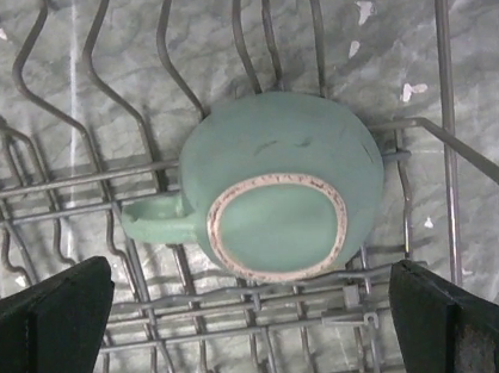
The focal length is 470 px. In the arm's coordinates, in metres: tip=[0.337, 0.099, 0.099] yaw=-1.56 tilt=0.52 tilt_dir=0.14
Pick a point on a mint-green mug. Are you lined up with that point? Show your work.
Mint-green mug: at (278, 197)
Where the gripper would land: (263, 238)
Offset right in the image: about 0.005 m
Offset up in the image: about 0.016 m
Image right, in the arm's axes = (cos(yaw), sin(yaw)) = (cos(-1.56), sin(-1.56)) = (0.011, -1.000)
Image up, in the arm's axes = (-sin(yaw), cos(yaw)) = (1.000, 0.011)
Move = offset right * image right + offset up * image up = 0.005 * (0.011, -1.000) + 0.016 * (1.000, 0.011) = (0.016, -0.005) m
New position = tip + move = (0.337, 0.099) + (0.016, -0.005) = (0.353, 0.094) m
Distance to move = sqrt(0.016^2 + (-0.005)^2) = 0.017 m
Lined up (within 0.02 m)? 0.017 < 0.02, so yes
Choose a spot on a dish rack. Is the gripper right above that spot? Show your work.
Dish rack: at (223, 364)
Where the gripper would land: (263, 238)
Offset right in the image: about -0.028 m
Offset up in the image: about -0.113 m
Image right, in the arm's axes = (cos(yaw), sin(yaw)) = (cos(-1.56), sin(-1.56)) = (0.011, -1.000)
Image up, in the arm's axes = (-sin(yaw), cos(yaw)) = (1.000, 0.011)
Move = offset right * image right + offset up * image up = -0.028 * (0.011, -1.000) + (-0.113) * (1.000, 0.011) = (-0.113, 0.027) m
New position = tip + move = (0.337, 0.099) + (-0.113, 0.027) = (0.224, 0.126) m
Distance to move = sqrt((-0.113)^2 + 0.027^2) = 0.116 m
Lined up (within 0.02 m)? 0.116 >= 0.02, so no
